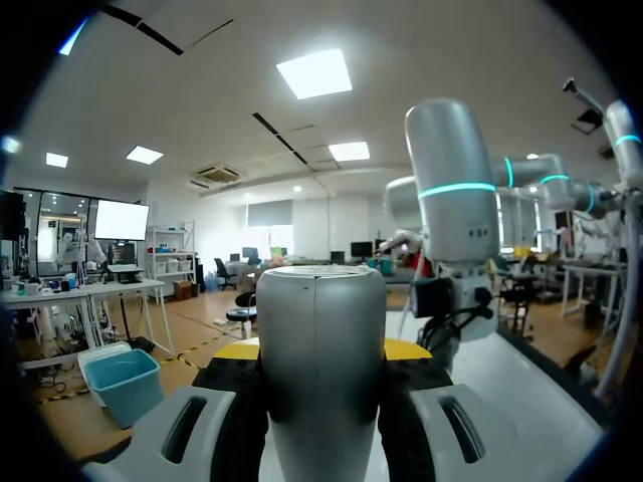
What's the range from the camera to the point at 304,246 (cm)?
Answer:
about 515.3 centimetres
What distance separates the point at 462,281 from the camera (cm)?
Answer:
about 18.8 centimetres
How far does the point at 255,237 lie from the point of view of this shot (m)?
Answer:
about 5.409 metres
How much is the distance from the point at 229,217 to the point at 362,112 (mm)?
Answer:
about 4505 millimetres
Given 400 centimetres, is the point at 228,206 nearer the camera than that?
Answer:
no
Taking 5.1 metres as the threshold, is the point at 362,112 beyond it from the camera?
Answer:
no
